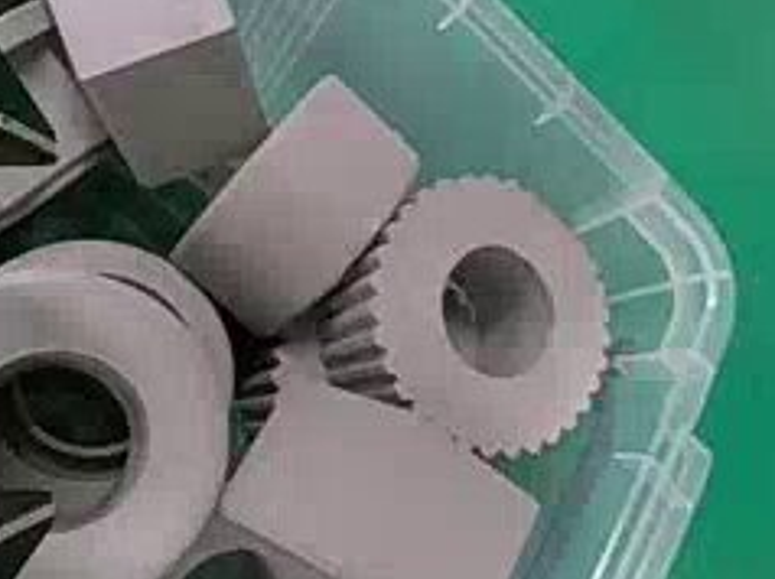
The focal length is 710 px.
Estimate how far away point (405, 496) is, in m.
0.192
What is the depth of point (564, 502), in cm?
24.8
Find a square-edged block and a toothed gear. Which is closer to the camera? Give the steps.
Square-edged block: pixel (363, 492), depth: about 19.1 cm
Toothed gear: pixel (467, 313), depth: about 31.2 cm
Compare the depths: 19.1 < 31.2
Closer to the camera: square-edged block
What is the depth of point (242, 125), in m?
0.240
